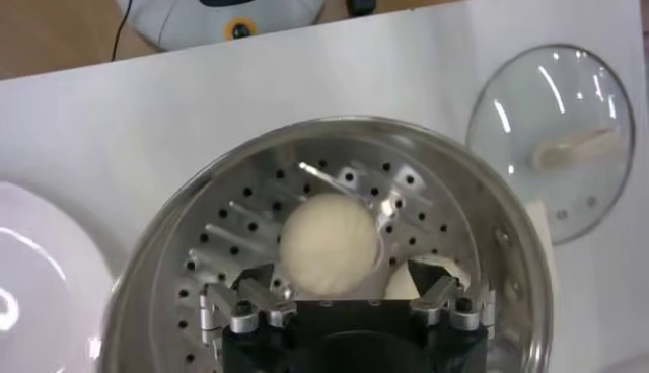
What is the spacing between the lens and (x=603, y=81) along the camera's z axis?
0.503m

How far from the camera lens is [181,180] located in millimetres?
386

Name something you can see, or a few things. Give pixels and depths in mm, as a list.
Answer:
- cover (553,137): 492 mm

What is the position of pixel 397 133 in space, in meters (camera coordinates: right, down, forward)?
(0.045, -0.038, 0.215)

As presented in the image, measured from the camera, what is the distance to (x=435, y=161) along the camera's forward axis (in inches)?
9.77

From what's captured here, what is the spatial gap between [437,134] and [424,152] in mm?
39

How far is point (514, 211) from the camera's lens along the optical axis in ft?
0.750

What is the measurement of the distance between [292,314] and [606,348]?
0.656m

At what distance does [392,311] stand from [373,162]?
142 mm

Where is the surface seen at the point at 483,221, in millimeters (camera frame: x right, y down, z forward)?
(128, 23, 272)

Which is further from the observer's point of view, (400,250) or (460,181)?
(400,250)

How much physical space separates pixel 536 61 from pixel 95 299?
0.644 m

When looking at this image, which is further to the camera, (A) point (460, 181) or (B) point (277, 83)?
(B) point (277, 83)

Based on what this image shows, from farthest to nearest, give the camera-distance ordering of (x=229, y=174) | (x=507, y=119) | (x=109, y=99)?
(x=507, y=119) > (x=109, y=99) > (x=229, y=174)

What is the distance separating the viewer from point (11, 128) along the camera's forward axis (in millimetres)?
345

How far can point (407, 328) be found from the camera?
0.484 feet

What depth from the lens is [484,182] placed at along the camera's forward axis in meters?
0.226

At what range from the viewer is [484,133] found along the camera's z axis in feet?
1.533
